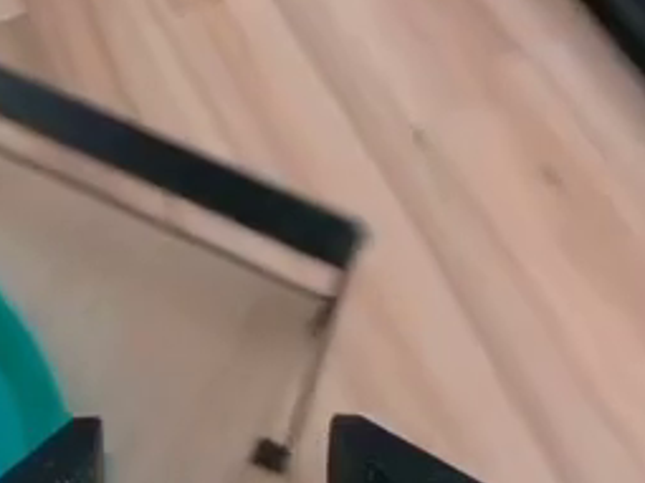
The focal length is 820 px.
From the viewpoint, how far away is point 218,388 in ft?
0.567

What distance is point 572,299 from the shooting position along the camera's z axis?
1.193 ft

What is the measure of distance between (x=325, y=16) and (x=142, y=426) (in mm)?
304

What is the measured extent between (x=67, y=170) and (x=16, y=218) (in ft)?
0.084

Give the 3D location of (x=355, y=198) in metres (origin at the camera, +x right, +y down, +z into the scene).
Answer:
(0.012, -0.019, 0.377)

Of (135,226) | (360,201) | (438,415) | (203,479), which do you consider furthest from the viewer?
(360,201)

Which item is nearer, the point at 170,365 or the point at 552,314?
the point at 170,365

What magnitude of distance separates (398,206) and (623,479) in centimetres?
13.9

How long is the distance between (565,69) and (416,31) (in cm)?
7.1

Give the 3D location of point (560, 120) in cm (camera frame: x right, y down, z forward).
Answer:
(10.4, -5.4, 41.0)

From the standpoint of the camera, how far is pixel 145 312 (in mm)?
179

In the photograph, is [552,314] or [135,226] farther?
[552,314]

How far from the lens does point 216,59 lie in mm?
408

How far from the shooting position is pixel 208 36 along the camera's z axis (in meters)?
0.414

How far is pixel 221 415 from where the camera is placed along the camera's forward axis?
170mm

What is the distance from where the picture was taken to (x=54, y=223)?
187mm

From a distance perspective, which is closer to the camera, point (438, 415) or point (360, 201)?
point (438, 415)

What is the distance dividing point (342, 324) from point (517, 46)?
6.82 inches

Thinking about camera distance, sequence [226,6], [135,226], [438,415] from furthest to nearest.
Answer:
[226,6], [438,415], [135,226]

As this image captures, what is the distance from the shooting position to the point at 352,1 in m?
0.435

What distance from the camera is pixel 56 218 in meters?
0.188

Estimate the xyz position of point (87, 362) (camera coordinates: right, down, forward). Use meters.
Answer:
(-0.051, 0.026, 0.171)

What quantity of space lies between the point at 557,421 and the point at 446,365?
46mm
